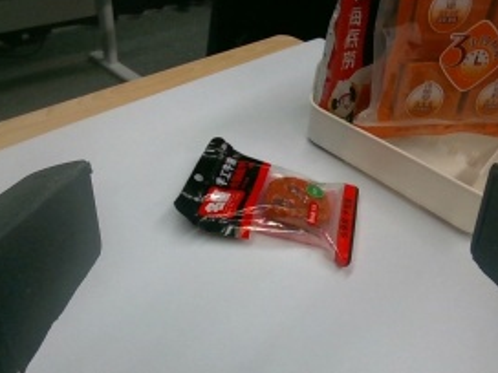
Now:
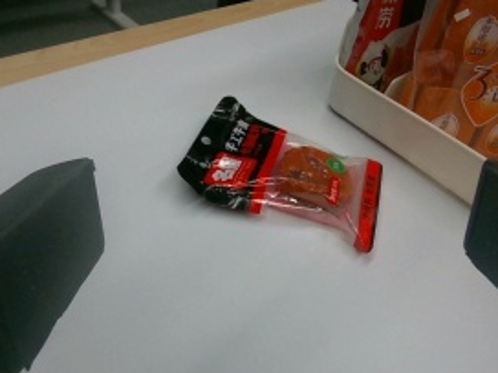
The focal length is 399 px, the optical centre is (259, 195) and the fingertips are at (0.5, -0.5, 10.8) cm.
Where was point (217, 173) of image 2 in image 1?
[209, 206]
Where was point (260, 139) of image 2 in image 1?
[247, 173]
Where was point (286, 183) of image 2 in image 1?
[270, 210]
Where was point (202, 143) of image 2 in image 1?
[195, 180]
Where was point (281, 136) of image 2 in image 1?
[265, 169]
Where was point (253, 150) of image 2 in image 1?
[241, 183]
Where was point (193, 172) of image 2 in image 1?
[188, 206]
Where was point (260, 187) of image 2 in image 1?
[248, 215]
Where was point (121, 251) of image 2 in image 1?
[123, 277]
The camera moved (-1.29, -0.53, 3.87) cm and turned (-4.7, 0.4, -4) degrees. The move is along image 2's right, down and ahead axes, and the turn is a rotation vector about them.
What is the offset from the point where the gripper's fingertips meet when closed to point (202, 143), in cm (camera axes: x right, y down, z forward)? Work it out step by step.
Match in image 1: (195, 180)
Lens distortion: small
With the camera's turn undone = (195, 180) rotated by (4.7, -0.4, 4) degrees = (194, 142)
Disparity in x = 194 - 202 = -8 px, too small to triangulate
Depth by eye ~ 31.8 cm
Right of the camera = (x - centre x) * depth / focal length = (202 - 259) * 31.8 / 399 = -4.5 cm
Down from the camera = (y - centre y) * depth / focal length = (143 - 195) * 31.8 / 399 = -4.1 cm
From the fingertips = (right, down, depth) - fingertips = (-4.5, -4.1, 31.8) - (0.5, -0.5, 10.8) = (-5.0, -3.6, 21.0) cm
Between the fingers? no
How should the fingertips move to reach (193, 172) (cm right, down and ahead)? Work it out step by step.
Match in image 1: (188, 206)
Lens distortion: small
With the camera's turn undone = (188, 206) rotated by (4.7, -0.4, 4) degrees = (186, 168)
Disparity in x = 186 - 193 = -7 px, too small to triangulate
Depth by eye ~ 28.9 cm
Right of the camera = (x - centre x) * depth / focal length = (193 - 259) * 28.9 / 399 = -4.8 cm
Down from the camera = (y - centre y) * depth / focal length = (172 - 195) * 28.9 / 399 = -1.7 cm
From the fingertips = (right, down, depth) - fingertips = (-4.8, -1.7, 28.9) - (0.5, -0.5, 10.8) = (-5.3, -1.2, 18.1) cm
Between the fingers? no
